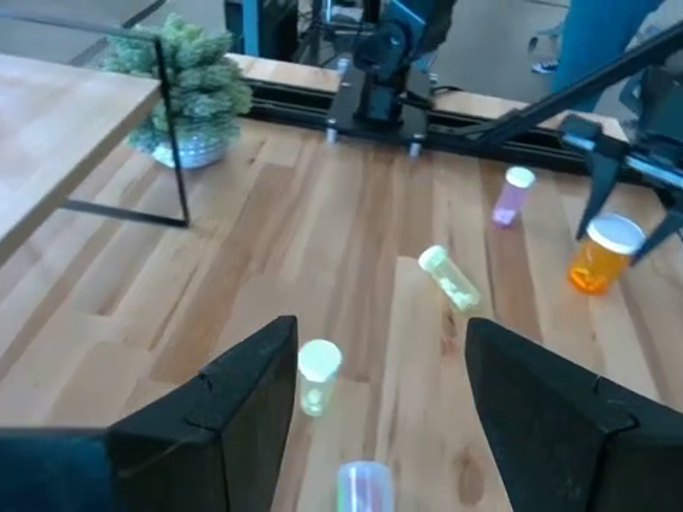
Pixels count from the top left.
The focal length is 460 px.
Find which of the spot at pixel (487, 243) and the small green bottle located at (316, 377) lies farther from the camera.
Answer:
the spot at pixel (487, 243)
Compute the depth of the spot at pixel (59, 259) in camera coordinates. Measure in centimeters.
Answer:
approximately 40.9cm
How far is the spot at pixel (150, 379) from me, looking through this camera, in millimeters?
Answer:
approximately 337mm
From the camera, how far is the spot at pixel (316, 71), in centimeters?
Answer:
approximately 70.9cm
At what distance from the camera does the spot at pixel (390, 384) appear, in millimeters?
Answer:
approximately 351mm
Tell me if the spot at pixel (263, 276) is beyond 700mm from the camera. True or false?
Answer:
false
